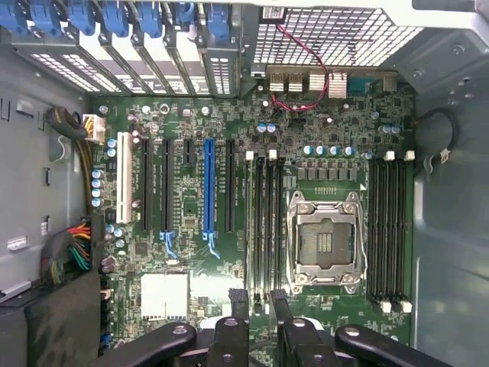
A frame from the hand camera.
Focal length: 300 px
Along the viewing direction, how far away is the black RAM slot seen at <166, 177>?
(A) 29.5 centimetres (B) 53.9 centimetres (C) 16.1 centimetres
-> (A)
